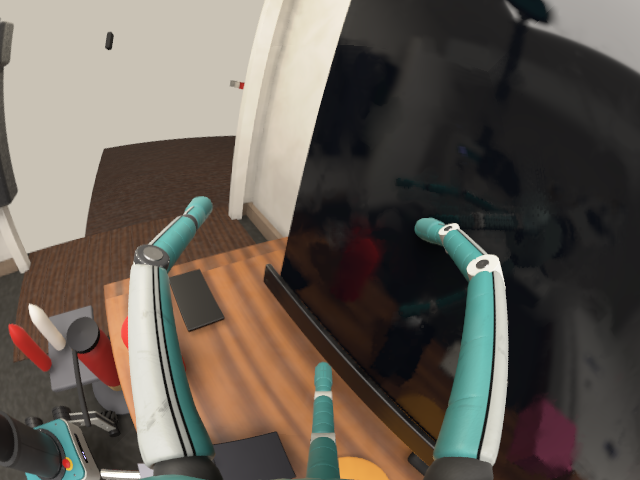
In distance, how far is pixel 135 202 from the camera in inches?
76.51

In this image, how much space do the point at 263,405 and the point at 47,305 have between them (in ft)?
5.769

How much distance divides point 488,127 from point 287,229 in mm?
1798

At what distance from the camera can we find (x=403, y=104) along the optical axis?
0.161 m

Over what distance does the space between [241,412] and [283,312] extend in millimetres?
217

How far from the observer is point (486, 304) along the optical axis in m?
0.063

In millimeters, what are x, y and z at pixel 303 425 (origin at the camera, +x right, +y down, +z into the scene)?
(-25, 281, 304)

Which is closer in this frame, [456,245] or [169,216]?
[456,245]

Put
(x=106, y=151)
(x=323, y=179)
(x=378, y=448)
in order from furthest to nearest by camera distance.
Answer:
(x=106, y=151) → (x=378, y=448) → (x=323, y=179)

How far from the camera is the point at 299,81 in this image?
1418 millimetres

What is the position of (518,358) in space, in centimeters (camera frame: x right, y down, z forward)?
(14.6, 8.7, 12.7)

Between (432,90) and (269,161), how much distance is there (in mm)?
1876

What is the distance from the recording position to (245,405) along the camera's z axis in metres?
0.308

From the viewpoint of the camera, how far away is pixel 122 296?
37.9 centimetres

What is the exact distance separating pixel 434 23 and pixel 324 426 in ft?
0.928

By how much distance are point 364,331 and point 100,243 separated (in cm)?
212.6

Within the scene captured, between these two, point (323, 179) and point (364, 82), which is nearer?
point (364, 82)

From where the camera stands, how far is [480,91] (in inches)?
4.58

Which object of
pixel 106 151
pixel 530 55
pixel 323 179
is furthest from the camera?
pixel 106 151

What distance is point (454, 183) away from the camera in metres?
0.149

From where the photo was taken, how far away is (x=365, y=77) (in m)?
0.178

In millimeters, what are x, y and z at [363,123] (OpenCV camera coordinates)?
(37, -99, 193)

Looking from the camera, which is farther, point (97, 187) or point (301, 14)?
point (97, 187)
